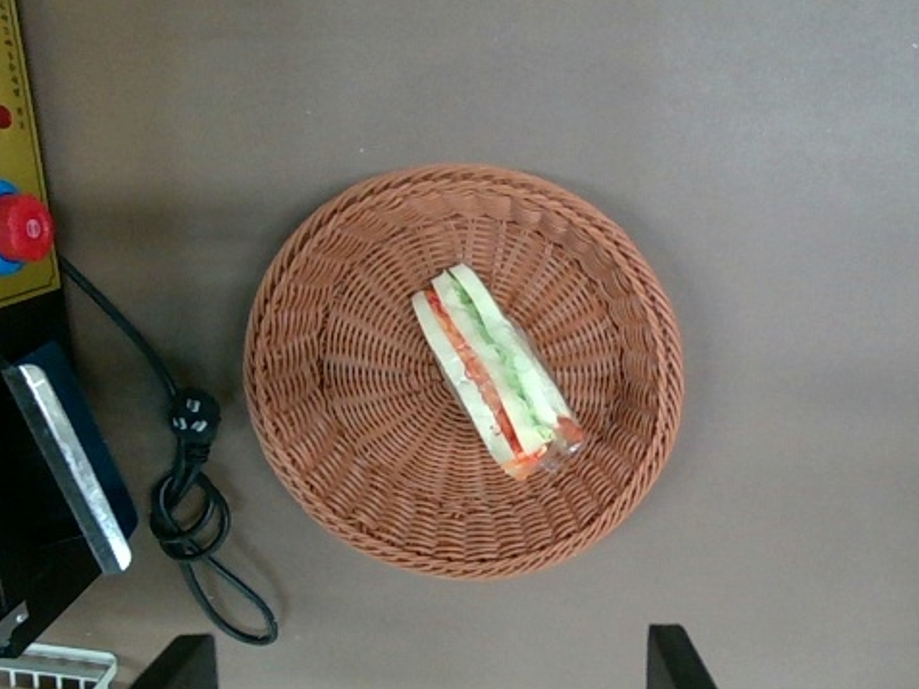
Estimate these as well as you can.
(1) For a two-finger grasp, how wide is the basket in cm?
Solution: 29.3 cm
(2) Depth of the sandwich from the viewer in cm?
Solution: 45.2 cm
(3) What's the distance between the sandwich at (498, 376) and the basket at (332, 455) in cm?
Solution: 16.9 cm
